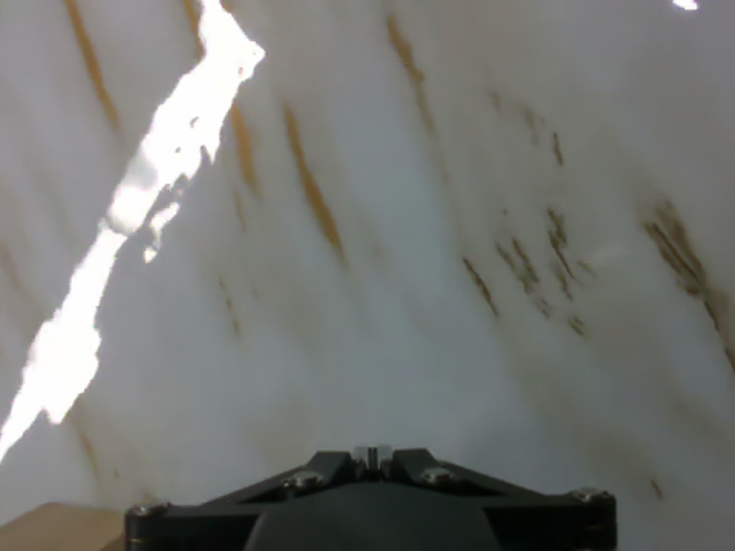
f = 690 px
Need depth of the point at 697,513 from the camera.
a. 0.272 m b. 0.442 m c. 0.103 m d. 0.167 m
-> a.
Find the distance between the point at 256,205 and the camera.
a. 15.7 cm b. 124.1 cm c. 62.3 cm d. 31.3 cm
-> d.
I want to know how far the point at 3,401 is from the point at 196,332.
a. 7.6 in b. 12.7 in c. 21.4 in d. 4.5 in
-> d.
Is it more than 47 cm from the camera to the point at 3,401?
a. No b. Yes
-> a.
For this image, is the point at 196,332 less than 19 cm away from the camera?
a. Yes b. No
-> b.
